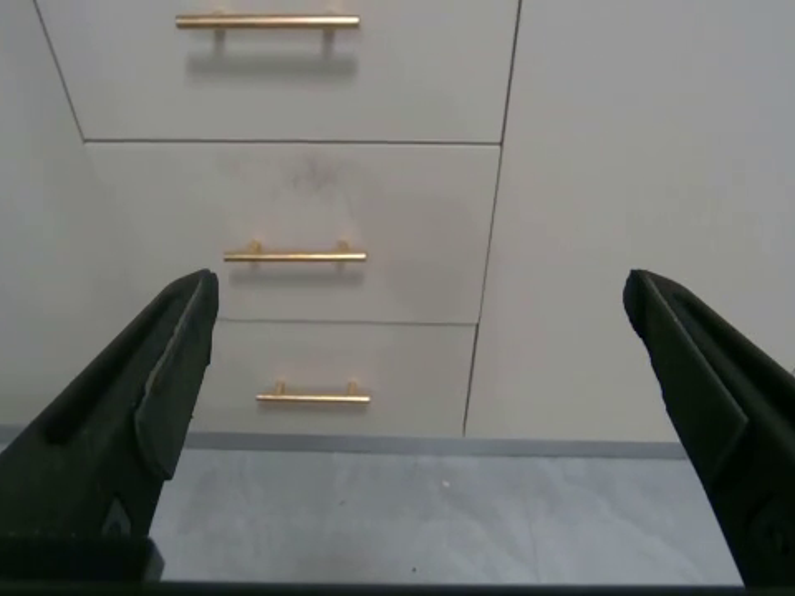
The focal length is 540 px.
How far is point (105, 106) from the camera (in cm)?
46.8
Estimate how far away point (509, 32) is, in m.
0.42
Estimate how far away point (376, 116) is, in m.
0.47
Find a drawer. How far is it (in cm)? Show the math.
Location: (399, 80)
Edge pixels: (62, 71), (509, 71)
Span in pixels = 509 - 62 = 447 px
True span ≈ 37.3 cm
Distance = focal length · true span / span in pixels = 540 · 37.3 / 447 = 45.1 cm
